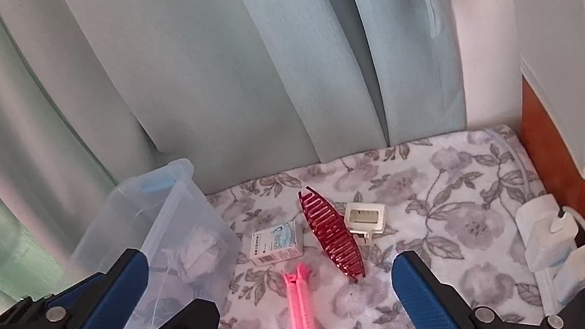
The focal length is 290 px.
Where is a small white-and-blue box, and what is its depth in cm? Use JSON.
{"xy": [278, 244], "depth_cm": 38.0}
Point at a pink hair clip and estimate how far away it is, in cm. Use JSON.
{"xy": [301, 303], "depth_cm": 30.3}
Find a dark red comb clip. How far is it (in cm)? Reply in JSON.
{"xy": [331, 237], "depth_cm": 33.3}
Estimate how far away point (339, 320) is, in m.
0.284
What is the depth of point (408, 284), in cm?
9.4
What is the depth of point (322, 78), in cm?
34.2
